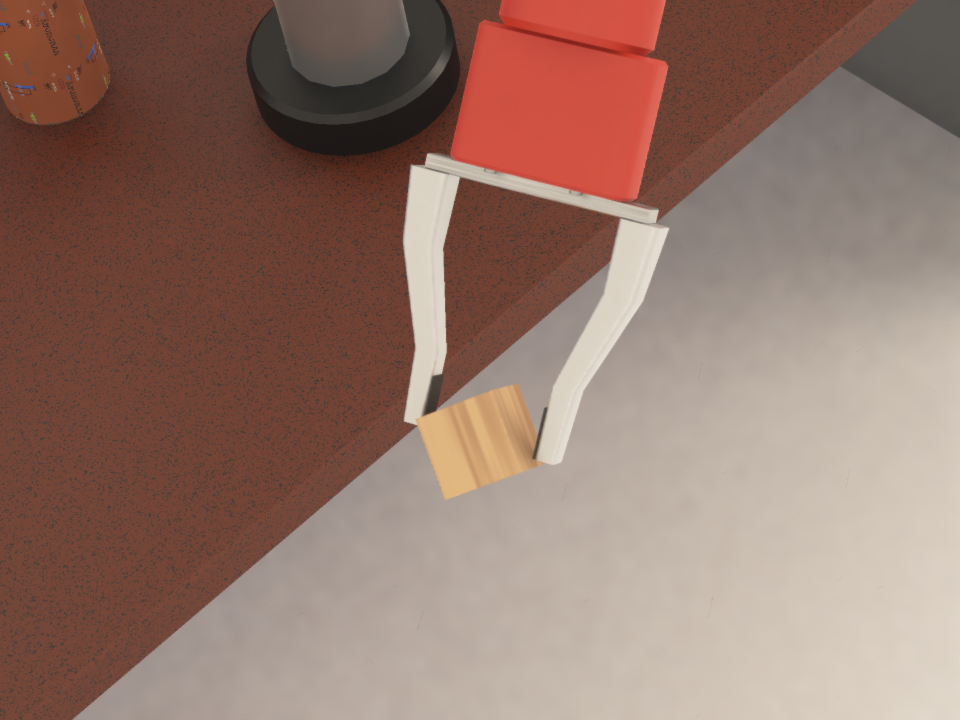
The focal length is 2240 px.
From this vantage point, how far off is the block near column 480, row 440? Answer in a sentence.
The block near column 480, row 440 is at a depth of 0.83 m.
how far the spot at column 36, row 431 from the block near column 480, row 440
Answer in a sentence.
As the crow flies, the spot at column 36, row 431 to the block near column 480, row 440 is 0.45 m.
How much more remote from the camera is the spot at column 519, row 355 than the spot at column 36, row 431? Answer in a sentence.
The spot at column 519, row 355 is more remote from the camera than the spot at column 36, row 431 by 0.75 m.
